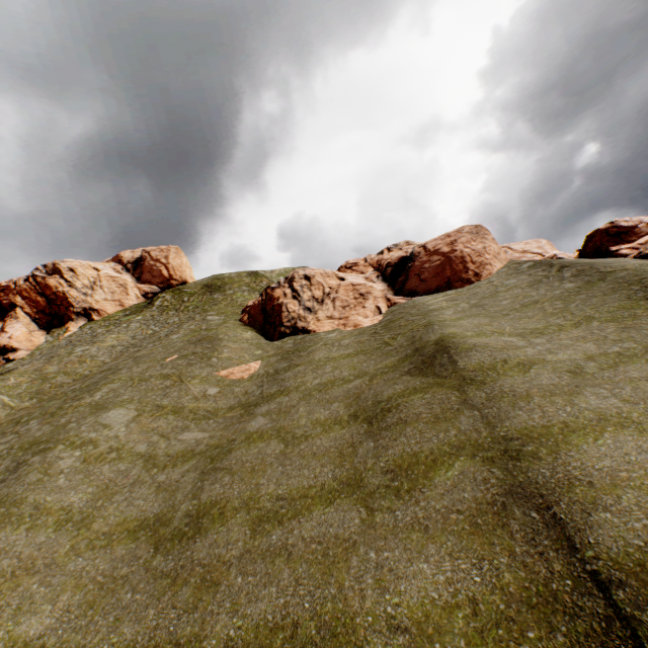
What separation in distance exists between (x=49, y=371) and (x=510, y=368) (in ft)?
114

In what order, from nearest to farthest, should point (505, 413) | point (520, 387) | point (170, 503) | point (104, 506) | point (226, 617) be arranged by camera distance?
point (226, 617) → point (505, 413) → point (520, 387) → point (170, 503) → point (104, 506)

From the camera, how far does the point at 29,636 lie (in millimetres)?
7242

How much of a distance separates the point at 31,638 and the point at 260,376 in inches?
503

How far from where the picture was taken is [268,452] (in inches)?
438

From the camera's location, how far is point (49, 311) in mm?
45594

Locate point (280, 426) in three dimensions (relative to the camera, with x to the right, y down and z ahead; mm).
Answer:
(-1658, 3960, 12484)

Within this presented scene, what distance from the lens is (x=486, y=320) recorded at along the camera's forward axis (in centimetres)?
1512

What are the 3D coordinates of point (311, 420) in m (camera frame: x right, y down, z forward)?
(-0.48, 3.64, 12.19)

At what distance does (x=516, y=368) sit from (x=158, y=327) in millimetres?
38206

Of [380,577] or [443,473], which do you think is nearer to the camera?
[380,577]

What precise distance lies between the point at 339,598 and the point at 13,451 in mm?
18087

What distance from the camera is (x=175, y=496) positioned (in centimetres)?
1064

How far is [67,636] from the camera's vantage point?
278 inches

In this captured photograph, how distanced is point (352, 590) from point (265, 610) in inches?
68.3

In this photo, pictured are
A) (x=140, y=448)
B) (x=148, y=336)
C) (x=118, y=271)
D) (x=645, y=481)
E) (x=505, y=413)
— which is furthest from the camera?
(x=118, y=271)

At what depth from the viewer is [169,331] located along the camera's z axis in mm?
35938

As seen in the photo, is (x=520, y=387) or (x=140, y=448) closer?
(x=520, y=387)

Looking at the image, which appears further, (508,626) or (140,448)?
(140,448)

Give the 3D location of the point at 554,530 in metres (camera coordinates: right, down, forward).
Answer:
(3.75, 3.36, 5.28)

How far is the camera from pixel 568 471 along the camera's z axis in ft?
20.1

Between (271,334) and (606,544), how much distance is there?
2444 cm

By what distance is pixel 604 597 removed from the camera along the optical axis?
4.27m
